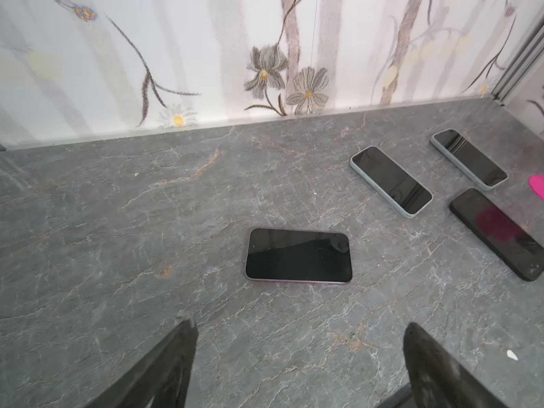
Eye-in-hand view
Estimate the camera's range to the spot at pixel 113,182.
~405 millimeters.

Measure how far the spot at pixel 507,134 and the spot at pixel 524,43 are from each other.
~266 millimeters.

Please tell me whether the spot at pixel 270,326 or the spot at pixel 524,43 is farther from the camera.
The spot at pixel 524,43.

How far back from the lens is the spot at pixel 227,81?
~464 millimeters.

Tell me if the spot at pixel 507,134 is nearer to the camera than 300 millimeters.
No.

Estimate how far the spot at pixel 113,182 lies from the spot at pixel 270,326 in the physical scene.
~331 millimeters.

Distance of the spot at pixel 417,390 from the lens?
~77 millimeters.

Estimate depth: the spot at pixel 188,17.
~381 millimeters.

